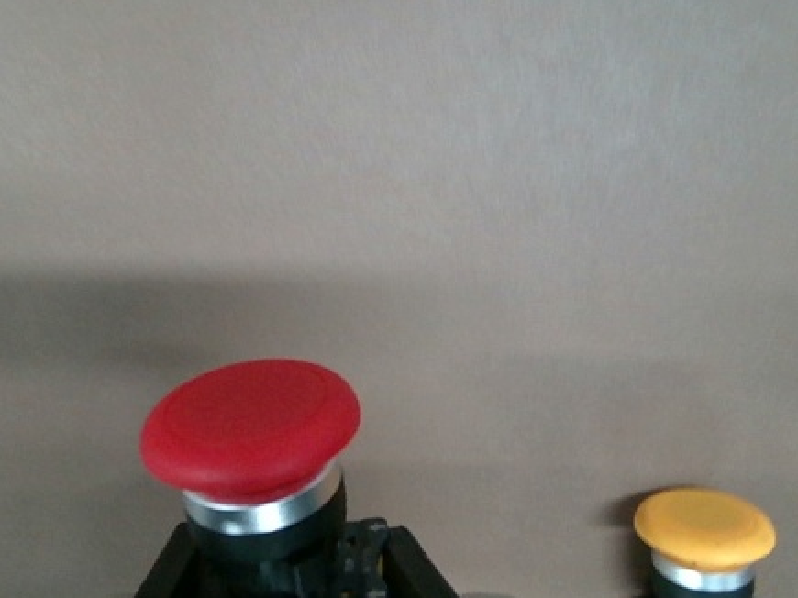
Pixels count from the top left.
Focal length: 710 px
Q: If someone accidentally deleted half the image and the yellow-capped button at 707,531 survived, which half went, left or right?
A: Left
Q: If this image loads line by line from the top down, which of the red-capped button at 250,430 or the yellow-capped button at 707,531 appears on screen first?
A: The red-capped button
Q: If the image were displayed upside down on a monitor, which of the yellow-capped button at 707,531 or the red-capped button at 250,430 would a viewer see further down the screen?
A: The red-capped button
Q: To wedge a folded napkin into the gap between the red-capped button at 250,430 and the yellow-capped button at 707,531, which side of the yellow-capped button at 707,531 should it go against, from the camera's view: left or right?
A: Left
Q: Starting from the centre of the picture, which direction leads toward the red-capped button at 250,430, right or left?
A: Left
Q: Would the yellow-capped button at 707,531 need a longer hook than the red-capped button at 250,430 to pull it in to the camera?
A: Yes
